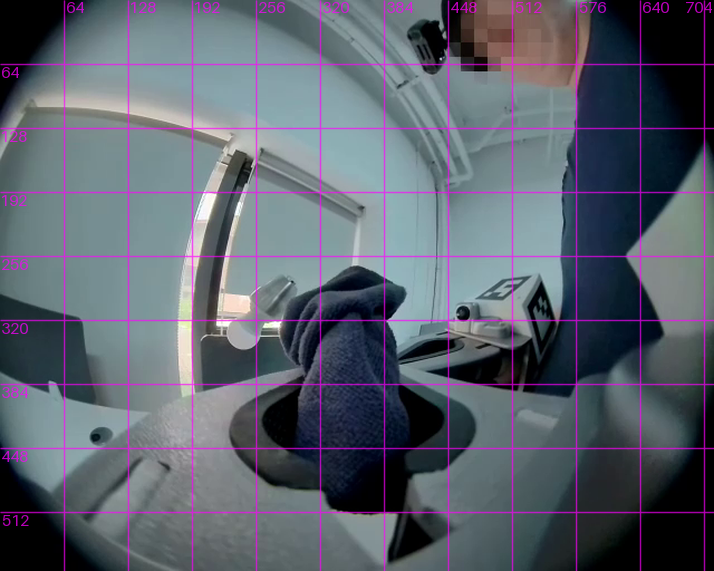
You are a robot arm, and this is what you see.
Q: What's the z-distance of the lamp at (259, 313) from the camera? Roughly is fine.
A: The image puts the lamp at (259, 313) at a depth of 0.21 meters.
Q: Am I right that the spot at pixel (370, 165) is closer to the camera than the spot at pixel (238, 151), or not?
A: no
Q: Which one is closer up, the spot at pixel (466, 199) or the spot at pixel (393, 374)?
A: Checking the spot at pixel (466, 199) against the spot at pixel (393, 374), the one with less depth is the spot at pixel (393, 374).
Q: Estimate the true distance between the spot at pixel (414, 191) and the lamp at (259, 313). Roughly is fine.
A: Measured point to point, the spot at pixel (414, 191) and the lamp at (259, 313) are 1.62 meters apart.
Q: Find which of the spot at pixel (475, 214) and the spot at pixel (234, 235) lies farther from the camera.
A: In this photo, of the spot at pixel (475, 214) and the spot at pixel (234, 235), the more distant one is the spot at pixel (475, 214).
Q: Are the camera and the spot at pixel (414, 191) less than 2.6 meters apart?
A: yes
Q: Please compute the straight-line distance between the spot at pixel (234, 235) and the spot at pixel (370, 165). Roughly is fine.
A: The Euclidean distance from the spot at pixel (234, 235) to the spot at pixel (370, 165) measures 0.88 meters.
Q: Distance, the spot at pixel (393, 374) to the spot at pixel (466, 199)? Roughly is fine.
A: Measured point to point, the spot at pixel (393, 374) and the spot at pixel (466, 199) are 2.53 meters apart.
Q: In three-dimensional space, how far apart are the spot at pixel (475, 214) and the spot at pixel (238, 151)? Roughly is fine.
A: The spot at pixel (475, 214) and the spot at pixel (238, 151) are 2.37 meters apart.
